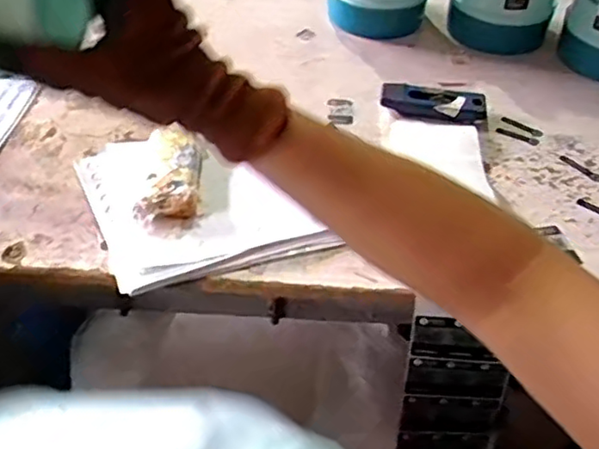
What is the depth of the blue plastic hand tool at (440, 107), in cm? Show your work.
Edge pixels: (380, 98), (487, 111)
Real span across the line of sight ≈ 13.9 cm
Apparent span = sqrt((487 - 380)^2 + (111 - 98)^2) = 108 px
Focal length ≈ 640 px
Depth = focal length * real span / apparent span = 640 * 13.9 / 108 = 82.4 cm
